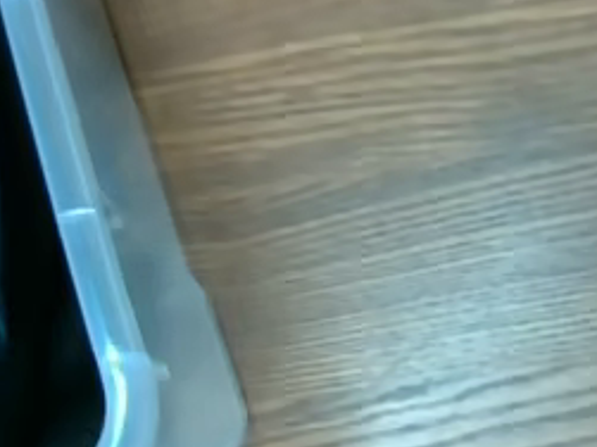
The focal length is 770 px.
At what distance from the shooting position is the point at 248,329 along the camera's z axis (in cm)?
32.7

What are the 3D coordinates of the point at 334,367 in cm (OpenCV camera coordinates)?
(1.5, 5.8, 31.2)

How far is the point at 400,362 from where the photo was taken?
305mm

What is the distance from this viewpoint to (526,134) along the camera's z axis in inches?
12.57

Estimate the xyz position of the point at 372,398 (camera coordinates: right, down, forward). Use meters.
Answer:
(0.030, 0.069, 0.303)

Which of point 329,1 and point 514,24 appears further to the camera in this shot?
point 329,1

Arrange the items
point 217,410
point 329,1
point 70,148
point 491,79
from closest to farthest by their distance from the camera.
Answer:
point 70,148 → point 217,410 → point 491,79 → point 329,1

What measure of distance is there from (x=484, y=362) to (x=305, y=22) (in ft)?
0.58

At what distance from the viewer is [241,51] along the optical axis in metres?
0.37

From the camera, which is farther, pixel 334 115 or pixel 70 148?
pixel 334 115

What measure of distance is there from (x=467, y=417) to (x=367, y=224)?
8.9 centimetres

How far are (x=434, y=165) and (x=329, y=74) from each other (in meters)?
0.07

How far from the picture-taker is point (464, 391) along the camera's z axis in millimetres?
294

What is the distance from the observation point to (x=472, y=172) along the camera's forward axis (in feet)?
1.05

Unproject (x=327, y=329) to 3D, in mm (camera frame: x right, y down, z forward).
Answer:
(12, 44, 317)

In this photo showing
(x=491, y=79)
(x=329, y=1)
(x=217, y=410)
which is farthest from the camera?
(x=329, y=1)

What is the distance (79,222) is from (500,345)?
170 mm

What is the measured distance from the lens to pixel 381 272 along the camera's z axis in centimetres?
31.8

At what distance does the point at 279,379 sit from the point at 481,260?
0.10 metres

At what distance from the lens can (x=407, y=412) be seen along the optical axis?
0.30 meters

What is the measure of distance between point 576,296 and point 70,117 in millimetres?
196

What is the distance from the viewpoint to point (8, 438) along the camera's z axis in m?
0.27
